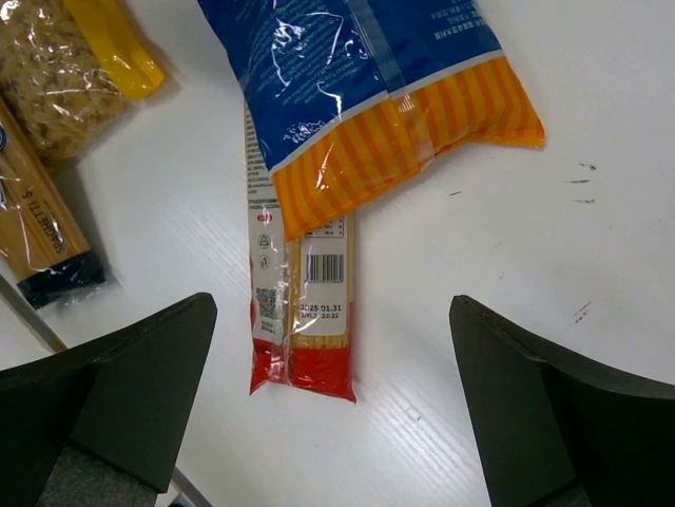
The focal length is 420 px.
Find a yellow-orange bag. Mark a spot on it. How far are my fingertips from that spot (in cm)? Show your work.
Where the fingertips would meet: at (330, 303), depth ≈ 14.9 cm
Yellow-orange bag: at (362, 89), depth ≈ 24.3 cm
Forward = object depth - fingertip depth = 24.3 - 14.9 = 9.4 cm
Right of the fingertips ≈ 1.5 cm
Down from the fingertips ≈ -11.4 cm
Distance = sqrt(forward^2 + right^2 + down^2) = sqrt(9.4^2 + 1.5^2 + (-11.4)^2) = 14.9 cm
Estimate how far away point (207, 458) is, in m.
0.364
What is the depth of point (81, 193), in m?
0.381
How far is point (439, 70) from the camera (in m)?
0.241
